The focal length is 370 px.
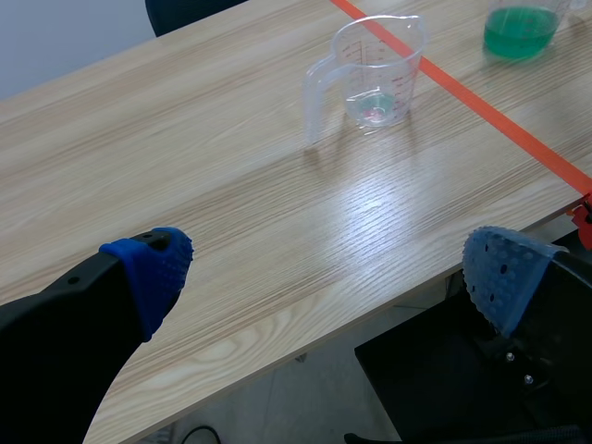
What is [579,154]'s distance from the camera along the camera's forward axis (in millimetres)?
343

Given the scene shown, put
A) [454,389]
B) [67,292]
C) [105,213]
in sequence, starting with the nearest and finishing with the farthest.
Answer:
1. [67,292]
2. [105,213]
3. [454,389]

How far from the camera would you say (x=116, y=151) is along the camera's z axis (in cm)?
46.1

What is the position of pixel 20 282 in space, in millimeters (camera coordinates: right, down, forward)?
(-285, 55, 368)

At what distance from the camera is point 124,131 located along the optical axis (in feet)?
1.579

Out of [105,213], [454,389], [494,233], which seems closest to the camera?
[494,233]

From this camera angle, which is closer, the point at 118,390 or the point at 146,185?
the point at 118,390

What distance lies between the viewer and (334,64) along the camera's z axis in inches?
13.99

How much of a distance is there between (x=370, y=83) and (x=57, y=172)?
0.397 meters

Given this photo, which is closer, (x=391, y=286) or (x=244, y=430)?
(x=391, y=286)

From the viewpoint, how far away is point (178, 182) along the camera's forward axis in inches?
16.22

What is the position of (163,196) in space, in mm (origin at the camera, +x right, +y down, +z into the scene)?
(-151, -36, 404)

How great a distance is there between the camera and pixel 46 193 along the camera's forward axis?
438 mm

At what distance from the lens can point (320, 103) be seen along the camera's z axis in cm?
37.2

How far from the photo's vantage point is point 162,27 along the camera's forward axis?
0.620m

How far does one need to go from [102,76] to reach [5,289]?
14.53 inches

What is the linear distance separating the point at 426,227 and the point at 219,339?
20.5cm

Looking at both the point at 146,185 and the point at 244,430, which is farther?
the point at 244,430

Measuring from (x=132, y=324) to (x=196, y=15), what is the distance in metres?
0.696

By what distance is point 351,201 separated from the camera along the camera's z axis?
1.173 ft

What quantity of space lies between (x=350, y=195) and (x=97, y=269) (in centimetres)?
30.1

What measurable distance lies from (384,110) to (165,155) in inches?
10.33

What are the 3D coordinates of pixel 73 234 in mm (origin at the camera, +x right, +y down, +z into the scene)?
(-246, 6, 393)
